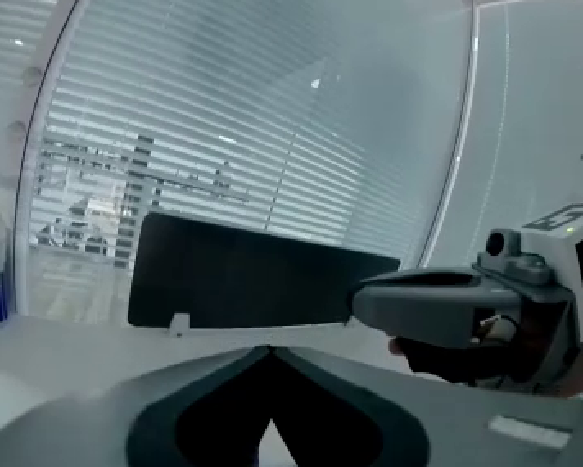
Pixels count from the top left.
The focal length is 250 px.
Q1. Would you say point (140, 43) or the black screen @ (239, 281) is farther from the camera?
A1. The black screen @ (239, 281).

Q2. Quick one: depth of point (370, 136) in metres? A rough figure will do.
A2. About 0.64 m.

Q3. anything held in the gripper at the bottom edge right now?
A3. No, nothing is visible between its fingers.

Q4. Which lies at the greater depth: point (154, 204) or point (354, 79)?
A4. Point (354, 79).

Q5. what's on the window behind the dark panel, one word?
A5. Blinds

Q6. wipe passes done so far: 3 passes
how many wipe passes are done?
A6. 3 passes

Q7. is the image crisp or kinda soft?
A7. It's fairly soft, with blurry fine detail.

